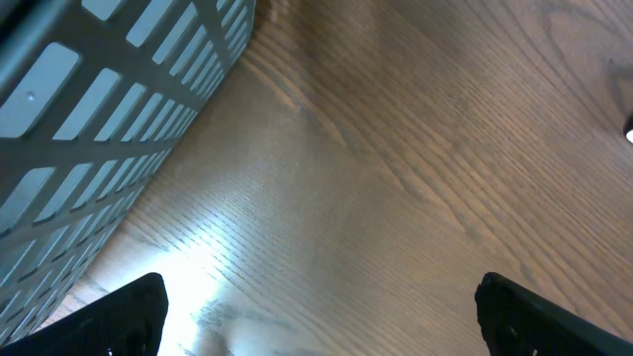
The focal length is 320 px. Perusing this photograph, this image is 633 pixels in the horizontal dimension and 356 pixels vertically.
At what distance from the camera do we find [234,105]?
307 millimetres

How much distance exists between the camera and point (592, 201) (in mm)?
368

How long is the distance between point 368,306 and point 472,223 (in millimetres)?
143

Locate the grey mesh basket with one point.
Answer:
[100,110]

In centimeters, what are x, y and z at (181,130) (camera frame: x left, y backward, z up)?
(10.6, -24.5, 3.7)

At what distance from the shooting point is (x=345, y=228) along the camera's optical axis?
32.9 centimetres

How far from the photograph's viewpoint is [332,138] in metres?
0.322

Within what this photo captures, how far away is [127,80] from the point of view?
110mm

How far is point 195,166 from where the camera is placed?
1.002 ft

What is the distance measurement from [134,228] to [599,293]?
520 millimetres

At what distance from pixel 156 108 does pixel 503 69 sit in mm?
345

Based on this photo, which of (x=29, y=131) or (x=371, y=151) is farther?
(x=371, y=151)

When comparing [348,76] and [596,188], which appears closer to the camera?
[348,76]

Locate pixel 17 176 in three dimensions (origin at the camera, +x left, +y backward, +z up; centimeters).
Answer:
(8.5, -8.9, 0.1)

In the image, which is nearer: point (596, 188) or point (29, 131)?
point (29, 131)

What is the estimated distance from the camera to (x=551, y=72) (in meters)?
0.350

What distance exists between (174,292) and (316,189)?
17.1cm

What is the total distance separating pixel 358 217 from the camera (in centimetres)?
33.0
